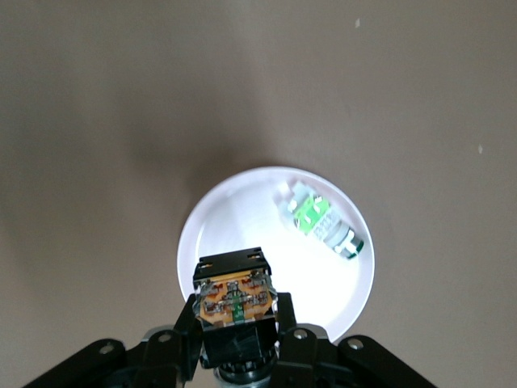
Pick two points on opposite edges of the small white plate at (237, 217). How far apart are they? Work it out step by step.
Actual span ≈ 17.9 cm
Edges: (188, 219), (373, 271)
Apparent span = √((373 - 188)² + (271 - 219)²) = 192 px
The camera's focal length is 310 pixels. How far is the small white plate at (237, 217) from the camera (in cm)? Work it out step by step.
Distance from the camera = focal length · actual span / apparent span = 310 · 17.9 / 192 = 28.9 cm
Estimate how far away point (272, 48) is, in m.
0.290
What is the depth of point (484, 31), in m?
0.286
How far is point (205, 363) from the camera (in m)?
0.132
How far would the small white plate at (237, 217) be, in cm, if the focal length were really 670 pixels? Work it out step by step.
Distance from the camera = focal length · actual span / apparent span = 670 · 17.9 / 192 = 62.5 cm
